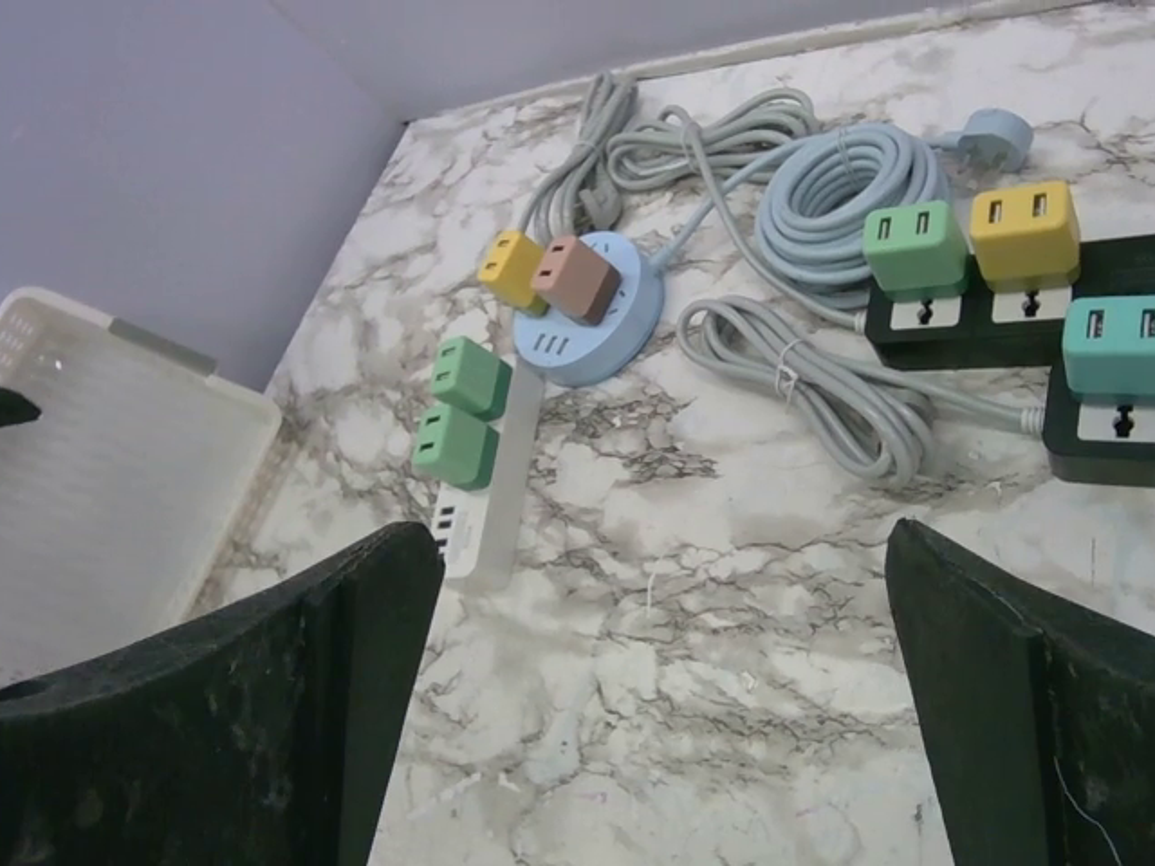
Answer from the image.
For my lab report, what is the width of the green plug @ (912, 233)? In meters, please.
0.045 m
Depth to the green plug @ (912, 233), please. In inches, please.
14.0 in
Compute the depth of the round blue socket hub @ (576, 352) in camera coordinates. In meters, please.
0.512 m
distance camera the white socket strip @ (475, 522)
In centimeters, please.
49.4 cm
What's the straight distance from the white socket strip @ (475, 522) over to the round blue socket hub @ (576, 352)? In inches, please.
5.0 in
